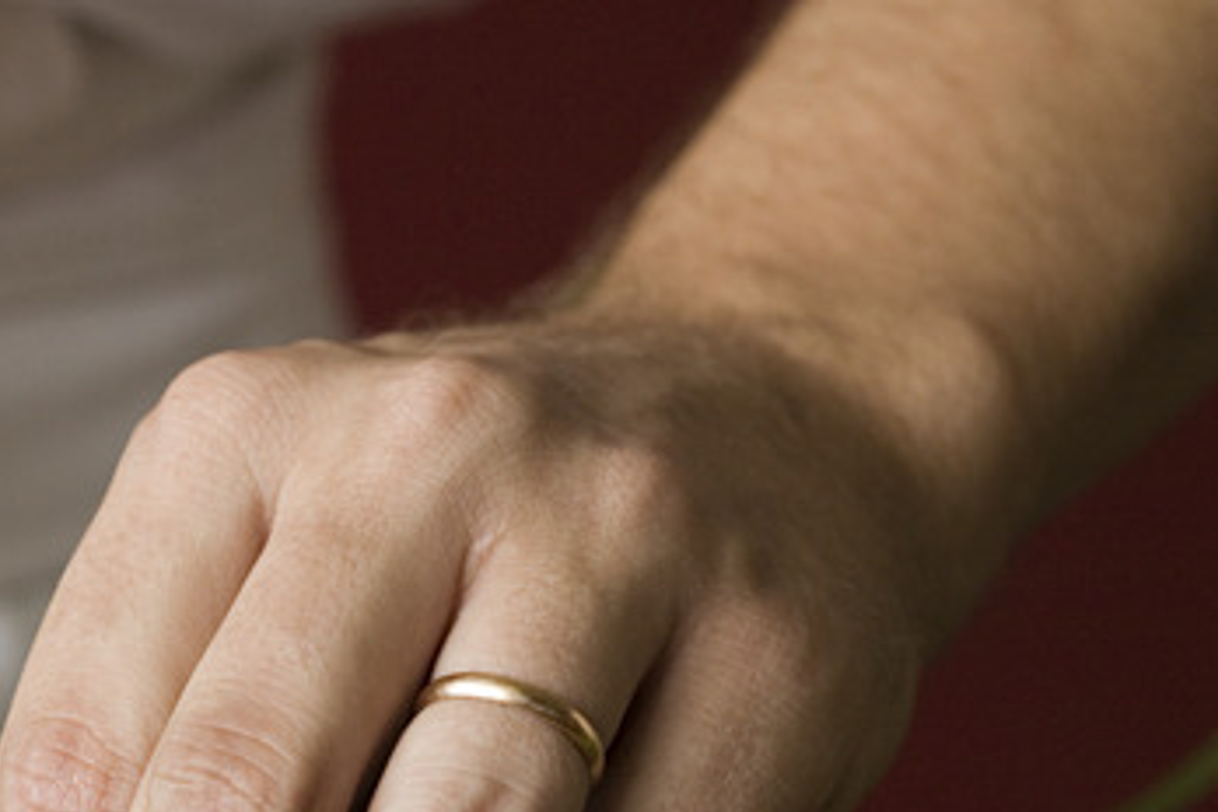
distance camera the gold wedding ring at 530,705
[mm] Depth: 439 mm.
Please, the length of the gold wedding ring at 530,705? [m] Roughly 0.02 m at its longest.
